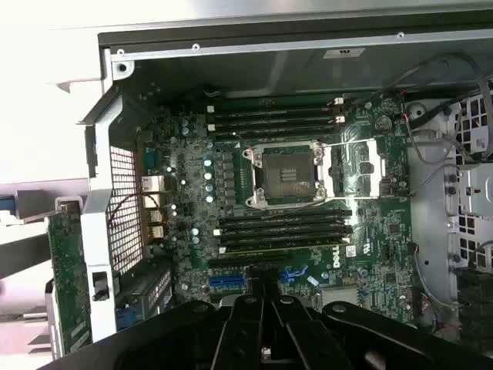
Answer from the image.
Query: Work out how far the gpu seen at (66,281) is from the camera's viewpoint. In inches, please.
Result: The camera sees the gpu seen at (66,281) at a depth of 11.9 in.
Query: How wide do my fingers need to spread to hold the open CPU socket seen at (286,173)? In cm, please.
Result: From the image, the width of the open CPU socket seen at (286,173) is estimated at 7.0 cm.
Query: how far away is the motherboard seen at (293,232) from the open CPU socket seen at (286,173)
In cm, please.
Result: The Euclidean distance from the open CPU socket seen at (286,173) to the motherboard seen at (293,232) measures 6.8 cm.
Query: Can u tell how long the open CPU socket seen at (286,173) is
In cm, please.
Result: The overall length of the open CPU socket seen at (286,173) works out to 13.9 cm.
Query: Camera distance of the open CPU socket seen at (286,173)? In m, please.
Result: The camera is separated from the open CPU socket seen at (286,173) by 0.349 m.
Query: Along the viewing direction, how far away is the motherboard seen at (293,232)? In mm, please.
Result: The z-distance from the camera to the motherboard seen at (293,232) is 351 mm.
